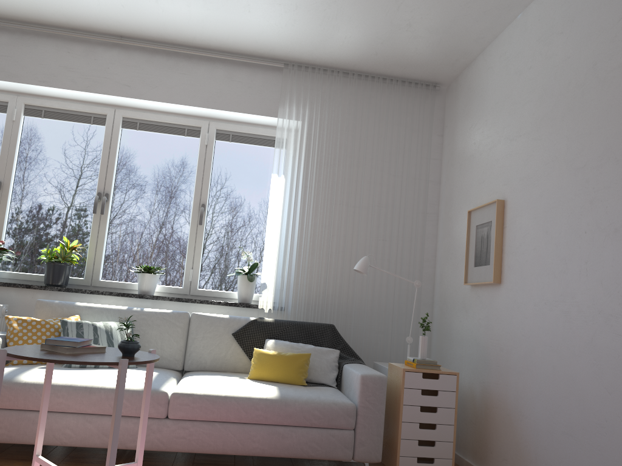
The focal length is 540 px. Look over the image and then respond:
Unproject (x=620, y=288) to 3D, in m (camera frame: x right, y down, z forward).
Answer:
(1.31, 0.19, 2.27)

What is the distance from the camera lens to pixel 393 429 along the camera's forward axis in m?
3.22

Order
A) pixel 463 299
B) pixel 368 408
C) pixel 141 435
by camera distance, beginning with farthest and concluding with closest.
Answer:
pixel 463 299 > pixel 368 408 > pixel 141 435

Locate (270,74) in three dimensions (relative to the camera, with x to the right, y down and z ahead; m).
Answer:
(-0.33, -1.37, 4.39)

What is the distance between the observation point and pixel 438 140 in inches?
179

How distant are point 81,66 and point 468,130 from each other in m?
3.01

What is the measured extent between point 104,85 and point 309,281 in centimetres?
221

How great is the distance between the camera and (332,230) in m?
4.27

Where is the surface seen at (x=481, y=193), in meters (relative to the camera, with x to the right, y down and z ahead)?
(1.17, -0.34, 3.69)

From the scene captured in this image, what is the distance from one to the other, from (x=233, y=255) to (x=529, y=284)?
2361mm

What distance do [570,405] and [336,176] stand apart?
243cm

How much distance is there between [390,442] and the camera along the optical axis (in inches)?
128

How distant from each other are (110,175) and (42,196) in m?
0.55

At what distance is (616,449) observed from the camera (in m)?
2.20

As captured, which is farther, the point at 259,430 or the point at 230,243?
the point at 230,243

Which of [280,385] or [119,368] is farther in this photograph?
[280,385]

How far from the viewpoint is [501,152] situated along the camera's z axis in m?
3.47

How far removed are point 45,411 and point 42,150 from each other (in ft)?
8.42

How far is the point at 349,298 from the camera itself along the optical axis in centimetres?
422

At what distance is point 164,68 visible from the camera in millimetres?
4273

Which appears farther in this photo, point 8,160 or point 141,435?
point 8,160

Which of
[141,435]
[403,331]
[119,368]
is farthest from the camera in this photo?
[403,331]

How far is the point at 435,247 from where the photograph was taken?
4.43 m
